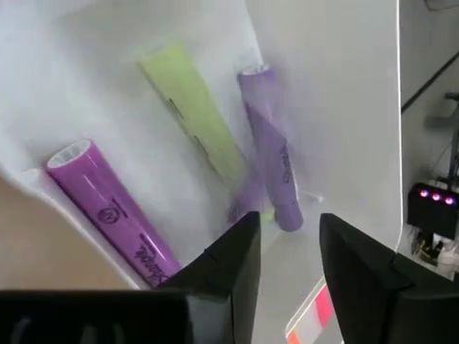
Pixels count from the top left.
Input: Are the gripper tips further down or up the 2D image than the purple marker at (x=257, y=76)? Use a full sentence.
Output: In the 2D image, the gripper tips appear further down.
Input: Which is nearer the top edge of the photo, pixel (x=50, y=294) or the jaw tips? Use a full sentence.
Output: The jaw tips are nearer the top of the photo than pixel (x=50, y=294).
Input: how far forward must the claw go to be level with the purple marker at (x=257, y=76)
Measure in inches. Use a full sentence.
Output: Along the gripper's pointing direction, the purple marker at (x=257, y=76) lies ahead of the fingertips by 2.8 inches.
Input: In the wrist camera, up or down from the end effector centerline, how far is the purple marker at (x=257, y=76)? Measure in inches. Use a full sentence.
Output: The tool-frame vertical offset from the gripper line to the purple marker at (x=257, y=76) comes out to 1.9 inches up.
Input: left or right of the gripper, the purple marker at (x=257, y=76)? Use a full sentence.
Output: From the hand's current position, the purple marker at (x=257, y=76) is to the left.
